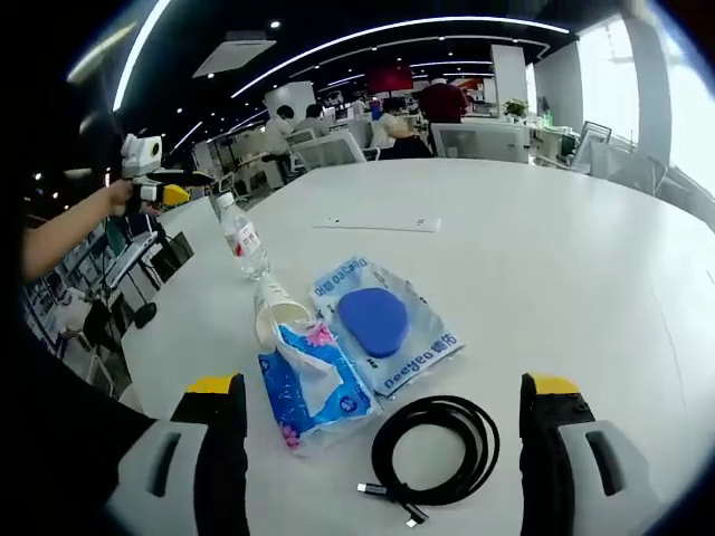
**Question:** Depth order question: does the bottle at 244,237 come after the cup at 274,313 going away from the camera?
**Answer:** yes

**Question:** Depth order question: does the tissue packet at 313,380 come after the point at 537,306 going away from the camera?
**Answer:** no

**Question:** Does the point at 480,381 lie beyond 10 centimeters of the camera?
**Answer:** yes

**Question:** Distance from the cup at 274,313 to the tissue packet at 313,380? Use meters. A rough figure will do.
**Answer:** Best guess: 0.11 meters.

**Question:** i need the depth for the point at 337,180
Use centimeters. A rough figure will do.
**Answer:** Its depth is about 90 centimeters.

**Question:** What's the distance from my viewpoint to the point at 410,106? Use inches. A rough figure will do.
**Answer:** 110 inches, roughly.

